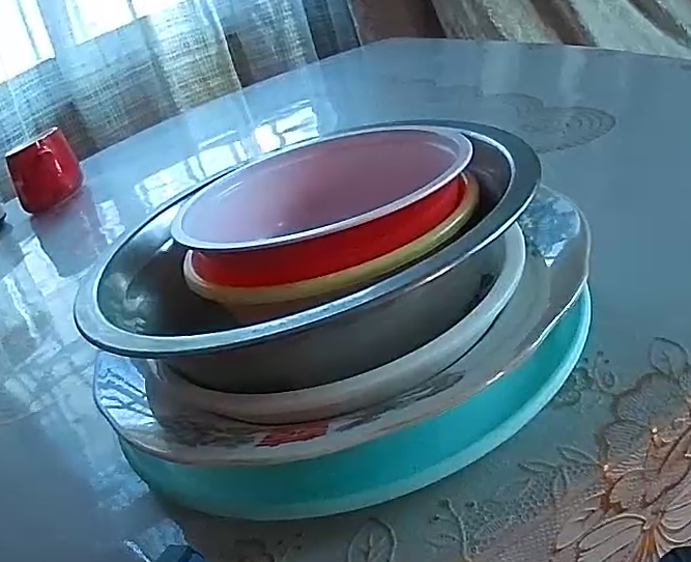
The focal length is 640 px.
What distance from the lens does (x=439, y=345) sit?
0.187m

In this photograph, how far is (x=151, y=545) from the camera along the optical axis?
0.667ft

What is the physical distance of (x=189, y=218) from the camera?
23.1 centimetres

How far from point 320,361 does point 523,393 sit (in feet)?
0.204

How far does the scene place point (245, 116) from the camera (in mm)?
802

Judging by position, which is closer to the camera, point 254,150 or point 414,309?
point 414,309

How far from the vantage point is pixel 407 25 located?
1.243 metres

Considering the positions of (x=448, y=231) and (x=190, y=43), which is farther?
(x=190, y=43)

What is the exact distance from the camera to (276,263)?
19.7cm

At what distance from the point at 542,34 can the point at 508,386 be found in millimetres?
1133

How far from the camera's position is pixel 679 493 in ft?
0.678

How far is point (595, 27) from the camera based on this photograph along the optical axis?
3.761 feet

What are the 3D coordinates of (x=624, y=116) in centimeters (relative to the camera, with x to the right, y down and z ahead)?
(20.7, -13.1, 44.3)

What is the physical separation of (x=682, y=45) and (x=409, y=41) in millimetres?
752

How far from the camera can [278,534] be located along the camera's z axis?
0.630 ft

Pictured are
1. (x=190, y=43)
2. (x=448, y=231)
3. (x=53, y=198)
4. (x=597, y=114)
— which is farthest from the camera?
(x=190, y=43)

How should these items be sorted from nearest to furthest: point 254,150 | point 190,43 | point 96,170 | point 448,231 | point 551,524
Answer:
point 551,524, point 448,231, point 254,150, point 96,170, point 190,43

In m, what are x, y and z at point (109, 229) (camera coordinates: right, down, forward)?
(-0.217, -0.051, 0.558)

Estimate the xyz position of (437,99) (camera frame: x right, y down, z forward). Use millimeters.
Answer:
(87, -181, 609)

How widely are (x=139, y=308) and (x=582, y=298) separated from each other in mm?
160

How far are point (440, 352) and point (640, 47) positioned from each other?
1.325 m

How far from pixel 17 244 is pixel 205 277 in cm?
54.9
